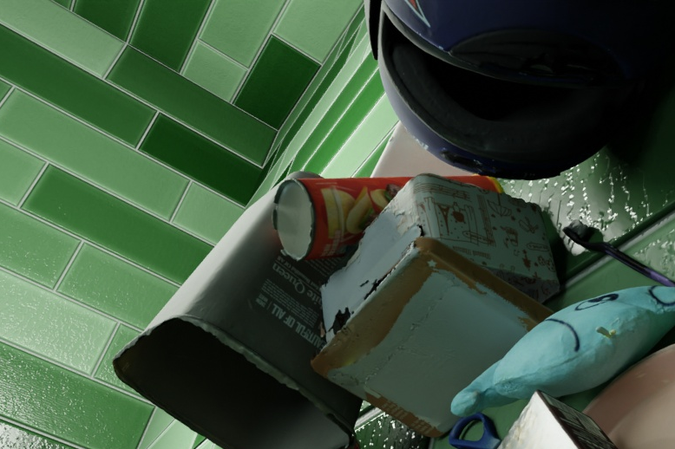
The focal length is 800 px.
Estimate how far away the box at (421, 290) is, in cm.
63.0
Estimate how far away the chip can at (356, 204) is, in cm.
71.5
